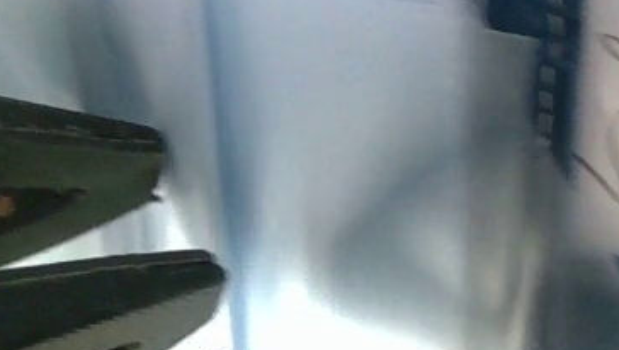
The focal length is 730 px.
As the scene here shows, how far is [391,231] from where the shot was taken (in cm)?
10.4

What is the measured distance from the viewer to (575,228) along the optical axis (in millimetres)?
94

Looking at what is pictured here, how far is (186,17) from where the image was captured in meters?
0.112

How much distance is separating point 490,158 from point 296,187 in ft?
0.102

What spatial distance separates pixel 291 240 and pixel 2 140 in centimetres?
4.4

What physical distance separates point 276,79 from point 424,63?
24mm

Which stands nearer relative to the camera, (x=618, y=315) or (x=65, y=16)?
(x=618, y=315)

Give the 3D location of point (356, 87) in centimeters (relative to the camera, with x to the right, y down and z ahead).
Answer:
(0.7, -1.2, 9.9)

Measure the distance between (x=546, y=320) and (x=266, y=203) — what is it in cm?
4.6

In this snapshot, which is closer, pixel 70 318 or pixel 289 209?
pixel 70 318

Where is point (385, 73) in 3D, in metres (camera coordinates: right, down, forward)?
(0.010, -0.013, 0.096)

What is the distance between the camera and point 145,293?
10.0 centimetres

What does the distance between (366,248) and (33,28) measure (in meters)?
0.072

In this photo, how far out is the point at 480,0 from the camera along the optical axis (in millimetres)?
89

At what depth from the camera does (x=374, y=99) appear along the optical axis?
98mm

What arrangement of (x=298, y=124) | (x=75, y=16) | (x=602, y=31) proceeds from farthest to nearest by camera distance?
(x=75, y=16) > (x=298, y=124) > (x=602, y=31)

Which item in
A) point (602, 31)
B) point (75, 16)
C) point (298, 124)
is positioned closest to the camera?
point (602, 31)

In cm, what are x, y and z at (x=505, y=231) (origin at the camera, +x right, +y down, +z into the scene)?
(2.7, 0.8, 9.7)

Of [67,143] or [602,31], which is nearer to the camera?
[602,31]

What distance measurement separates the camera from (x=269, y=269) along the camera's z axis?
12.1 centimetres

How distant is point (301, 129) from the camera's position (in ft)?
0.350

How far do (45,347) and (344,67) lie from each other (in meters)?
0.050

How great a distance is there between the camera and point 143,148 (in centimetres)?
12.0
